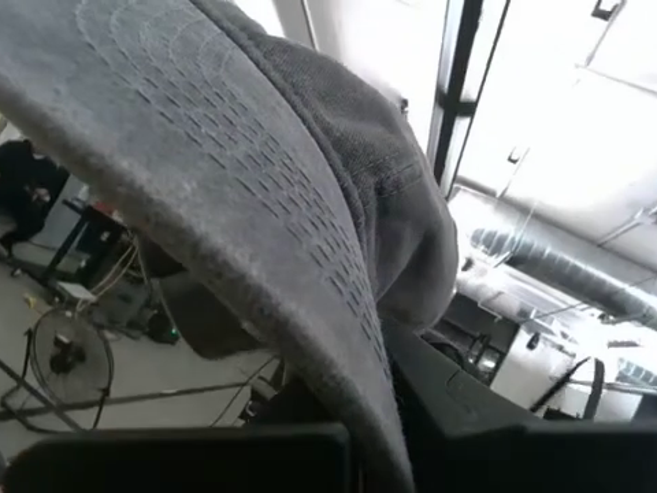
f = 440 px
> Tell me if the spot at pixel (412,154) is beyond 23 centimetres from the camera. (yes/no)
no
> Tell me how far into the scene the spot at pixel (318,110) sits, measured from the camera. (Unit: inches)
4.2
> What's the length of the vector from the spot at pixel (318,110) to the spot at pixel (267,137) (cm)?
3.1
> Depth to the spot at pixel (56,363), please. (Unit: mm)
2331
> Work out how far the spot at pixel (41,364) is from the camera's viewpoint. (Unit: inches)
92.2
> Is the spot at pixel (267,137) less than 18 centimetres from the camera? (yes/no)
yes
